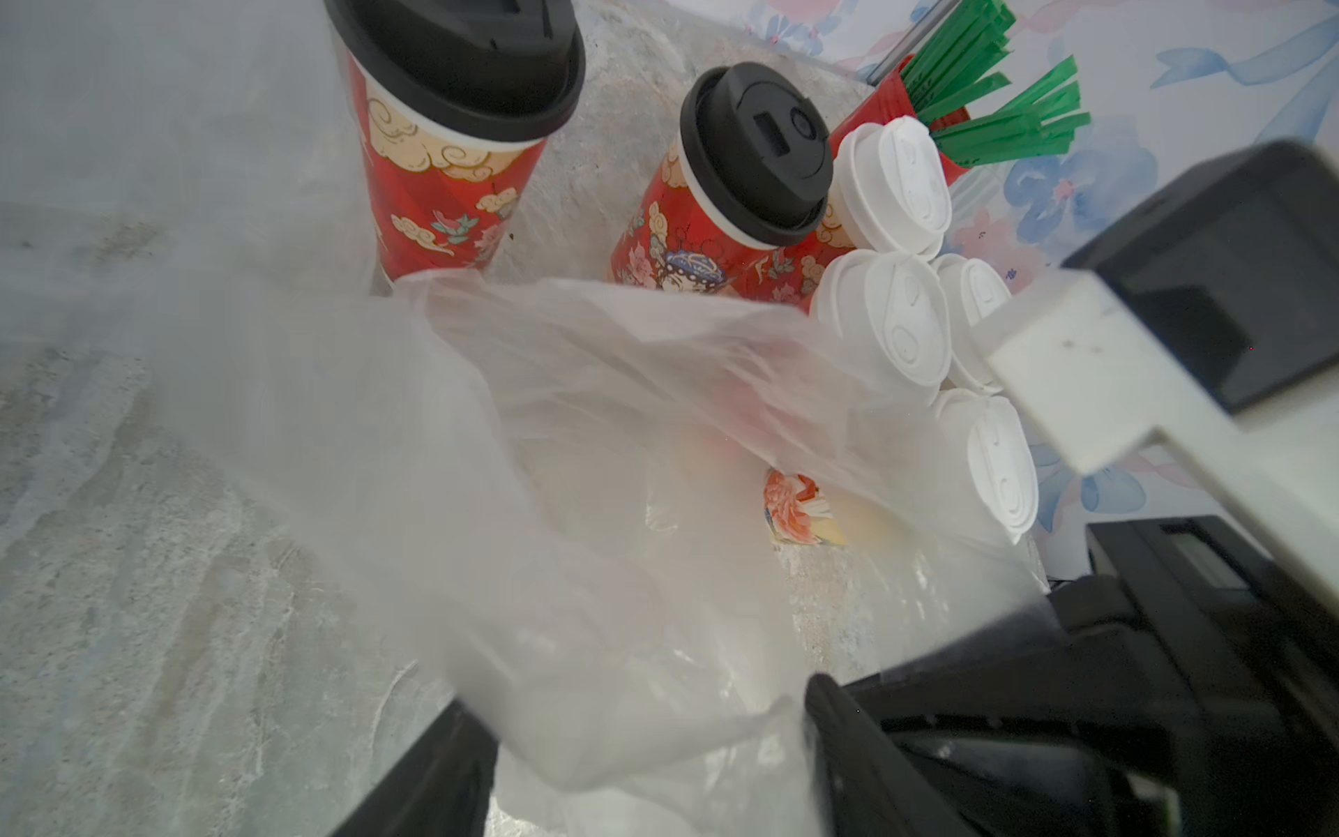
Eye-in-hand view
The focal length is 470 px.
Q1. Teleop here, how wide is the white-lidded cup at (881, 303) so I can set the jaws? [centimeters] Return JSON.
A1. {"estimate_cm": 7.7}

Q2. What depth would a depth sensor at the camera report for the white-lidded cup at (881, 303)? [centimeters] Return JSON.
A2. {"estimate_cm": 22.7}

